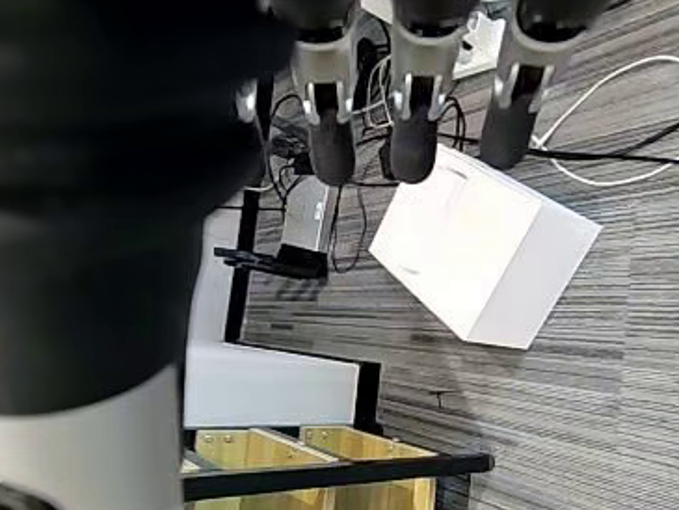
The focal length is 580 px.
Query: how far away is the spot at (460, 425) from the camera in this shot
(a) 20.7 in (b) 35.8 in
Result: b
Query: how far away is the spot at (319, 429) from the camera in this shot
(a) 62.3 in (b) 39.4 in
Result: b
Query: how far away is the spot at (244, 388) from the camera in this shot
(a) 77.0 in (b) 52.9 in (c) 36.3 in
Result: c
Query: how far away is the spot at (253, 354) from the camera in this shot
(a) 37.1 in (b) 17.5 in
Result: a
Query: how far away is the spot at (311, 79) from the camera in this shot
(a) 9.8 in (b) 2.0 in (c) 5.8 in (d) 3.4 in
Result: c
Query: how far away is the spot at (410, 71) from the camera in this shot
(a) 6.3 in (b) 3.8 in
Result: a
